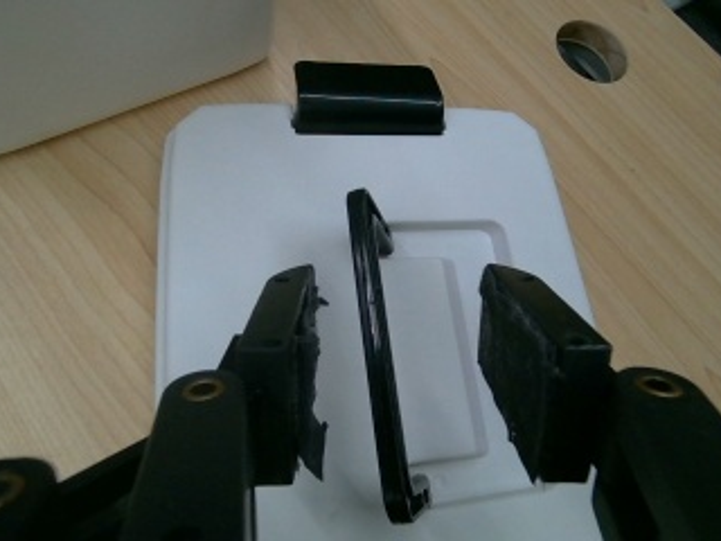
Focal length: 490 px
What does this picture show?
Two black gripper fingers are positioned on either side of a black handle on a white plastic lid, which sits on a light wood-grain surface.
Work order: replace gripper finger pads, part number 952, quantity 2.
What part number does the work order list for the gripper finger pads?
Part number 952.
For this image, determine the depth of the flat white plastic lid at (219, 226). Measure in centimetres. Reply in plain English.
Roughly 19.3 centimeters from the viewpoint.
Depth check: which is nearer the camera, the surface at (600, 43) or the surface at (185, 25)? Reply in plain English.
The surface at (185, 25), I think.
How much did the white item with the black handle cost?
Can't tell from the photo.
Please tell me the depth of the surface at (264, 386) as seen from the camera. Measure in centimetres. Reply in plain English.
Somewhere near 7.5 centimeters.
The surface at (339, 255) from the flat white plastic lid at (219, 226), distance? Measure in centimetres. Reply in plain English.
I get 4.9 centimeters.
